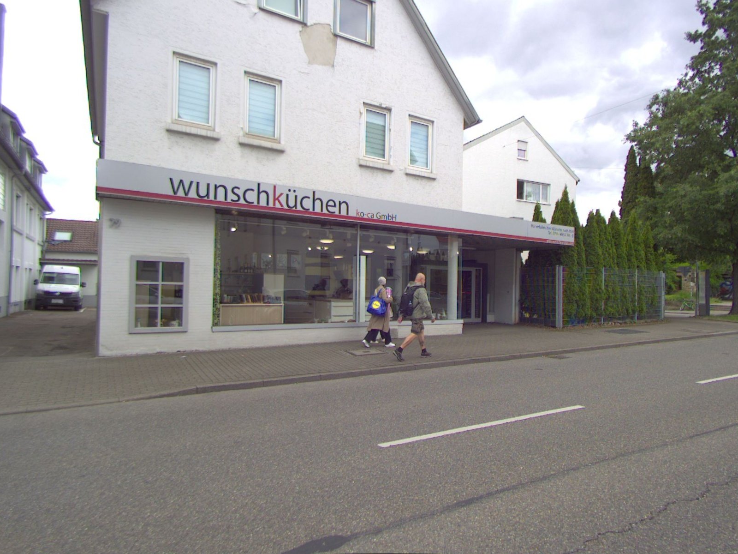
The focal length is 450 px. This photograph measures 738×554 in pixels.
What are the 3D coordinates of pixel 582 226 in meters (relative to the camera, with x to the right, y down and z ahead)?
(8.18, -1.85, 17.01)

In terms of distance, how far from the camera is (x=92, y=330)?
8.93 metres

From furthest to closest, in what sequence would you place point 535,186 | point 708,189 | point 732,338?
point 535,186 > point 708,189 > point 732,338

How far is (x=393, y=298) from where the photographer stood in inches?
366

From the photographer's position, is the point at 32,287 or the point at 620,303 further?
the point at 32,287

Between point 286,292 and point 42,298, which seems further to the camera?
point 42,298

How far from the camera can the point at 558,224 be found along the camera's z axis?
1503cm

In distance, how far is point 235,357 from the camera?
8.95 m

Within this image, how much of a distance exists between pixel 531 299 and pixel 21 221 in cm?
2545

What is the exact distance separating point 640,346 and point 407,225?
685 cm

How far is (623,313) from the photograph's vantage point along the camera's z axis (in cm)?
1795

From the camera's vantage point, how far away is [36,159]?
97.1 feet

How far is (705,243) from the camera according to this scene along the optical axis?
2320 cm

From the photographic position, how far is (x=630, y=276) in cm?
1811

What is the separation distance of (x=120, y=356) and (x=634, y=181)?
27.3 meters

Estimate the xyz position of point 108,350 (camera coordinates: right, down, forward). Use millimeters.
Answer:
(-5044, 1370, 9047)

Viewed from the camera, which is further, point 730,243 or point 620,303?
point 730,243

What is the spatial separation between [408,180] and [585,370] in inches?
267

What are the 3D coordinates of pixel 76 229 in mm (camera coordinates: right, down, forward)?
(-21598, -3373, 34753)

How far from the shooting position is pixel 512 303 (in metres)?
17.4

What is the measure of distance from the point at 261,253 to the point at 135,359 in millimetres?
7496

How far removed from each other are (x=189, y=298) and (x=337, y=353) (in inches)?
131

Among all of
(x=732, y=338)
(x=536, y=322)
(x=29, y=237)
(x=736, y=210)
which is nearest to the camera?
(x=732, y=338)
